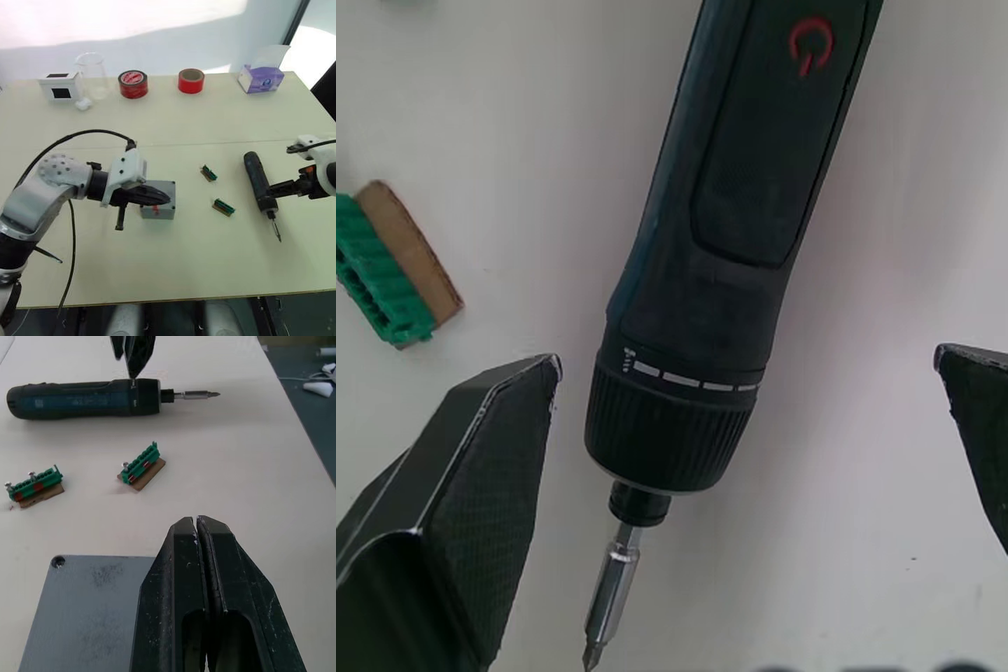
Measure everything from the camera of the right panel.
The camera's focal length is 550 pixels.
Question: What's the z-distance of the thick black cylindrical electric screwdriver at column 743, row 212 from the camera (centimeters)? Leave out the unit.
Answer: 11

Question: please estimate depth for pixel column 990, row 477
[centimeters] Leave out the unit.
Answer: 8

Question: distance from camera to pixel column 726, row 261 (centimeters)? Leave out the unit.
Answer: 11

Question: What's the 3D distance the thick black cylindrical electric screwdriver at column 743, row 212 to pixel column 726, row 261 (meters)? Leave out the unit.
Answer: 0.01

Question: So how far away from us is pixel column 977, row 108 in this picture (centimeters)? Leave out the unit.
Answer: 12

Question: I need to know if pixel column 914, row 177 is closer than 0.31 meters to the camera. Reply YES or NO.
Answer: YES

